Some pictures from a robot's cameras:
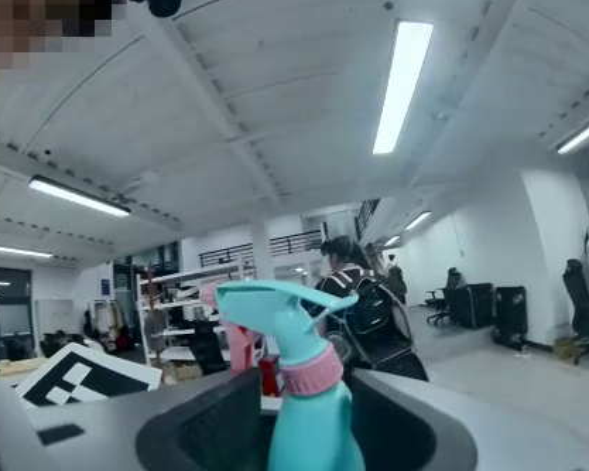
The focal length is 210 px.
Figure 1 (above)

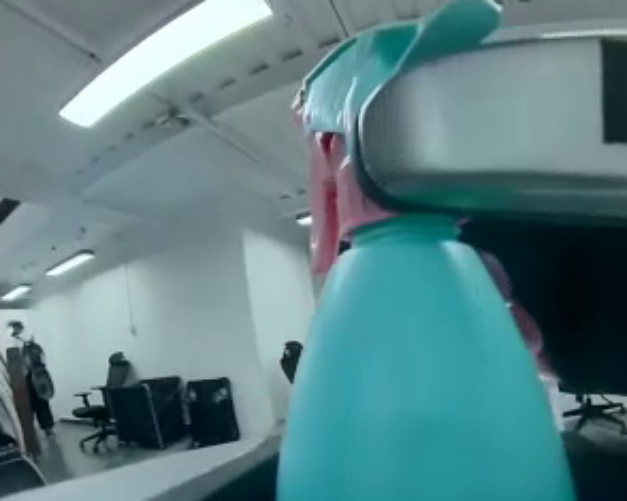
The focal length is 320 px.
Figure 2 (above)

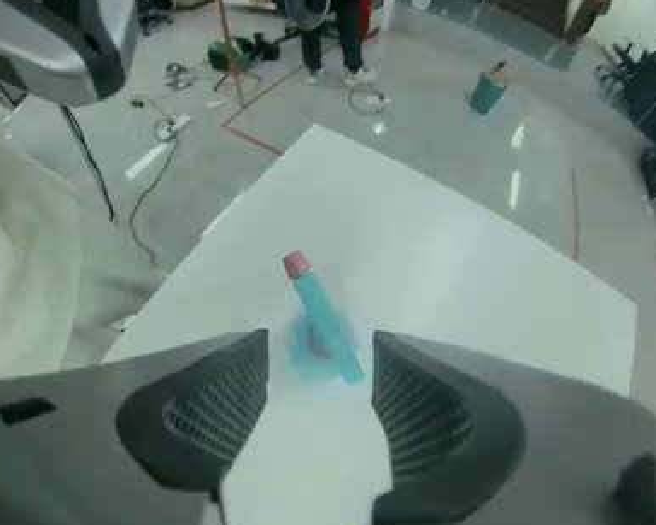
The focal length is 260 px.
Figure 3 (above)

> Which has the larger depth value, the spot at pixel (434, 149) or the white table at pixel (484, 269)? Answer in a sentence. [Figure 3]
Of the spot at pixel (434, 149) and the white table at pixel (484, 269), the more distant from the viewpoint is the spot at pixel (434, 149).
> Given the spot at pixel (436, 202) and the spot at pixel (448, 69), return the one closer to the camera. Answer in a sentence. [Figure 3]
Of the spot at pixel (436, 202) and the spot at pixel (448, 69), the lower depth value goes to the spot at pixel (436, 202).
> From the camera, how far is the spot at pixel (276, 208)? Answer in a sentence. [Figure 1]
The depth of the spot at pixel (276, 208) is 3.70 meters.
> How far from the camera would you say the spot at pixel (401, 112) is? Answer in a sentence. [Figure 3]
The z-distance from the camera to the spot at pixel (401, 112) is 1.66 meters.
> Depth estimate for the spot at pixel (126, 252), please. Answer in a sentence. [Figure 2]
From the look of it, the spot at pixel (126, 252) is 4.53 meters from the camera.
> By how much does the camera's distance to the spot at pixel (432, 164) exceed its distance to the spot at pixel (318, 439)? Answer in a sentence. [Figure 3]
The offset in depth of the spot at pixel (432, 164) relative to the spot at pixel (318, 439) is 1.17 meters.
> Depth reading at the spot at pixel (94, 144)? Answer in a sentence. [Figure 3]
The spot at pixel (94, 144) sits 1.40 meters from the camera.
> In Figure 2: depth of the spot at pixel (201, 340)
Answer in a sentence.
The spot at pixel (201, 340) sits 3.77 meters from the camera.
